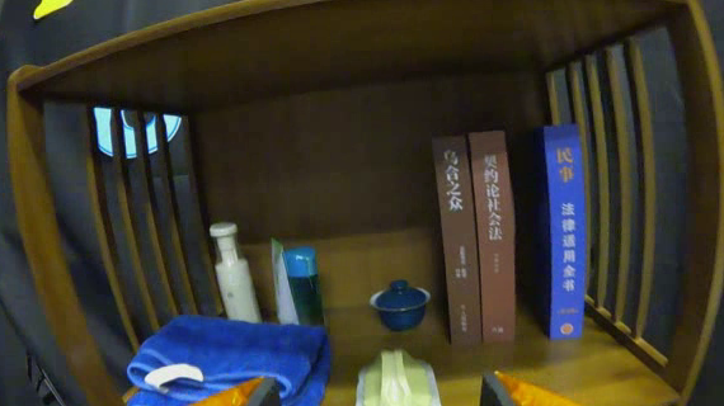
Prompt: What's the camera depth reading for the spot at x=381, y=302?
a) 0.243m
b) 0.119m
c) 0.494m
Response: c

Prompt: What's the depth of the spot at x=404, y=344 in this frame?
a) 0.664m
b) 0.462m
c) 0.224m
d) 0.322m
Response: b

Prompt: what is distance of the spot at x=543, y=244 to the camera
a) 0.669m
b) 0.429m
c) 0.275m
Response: b

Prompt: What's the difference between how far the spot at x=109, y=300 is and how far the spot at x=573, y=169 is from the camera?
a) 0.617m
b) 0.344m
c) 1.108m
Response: a

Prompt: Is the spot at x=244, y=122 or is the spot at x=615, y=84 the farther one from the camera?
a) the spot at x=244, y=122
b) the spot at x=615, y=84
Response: a

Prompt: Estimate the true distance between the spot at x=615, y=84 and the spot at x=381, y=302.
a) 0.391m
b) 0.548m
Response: a

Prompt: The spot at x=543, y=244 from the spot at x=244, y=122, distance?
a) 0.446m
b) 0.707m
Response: a

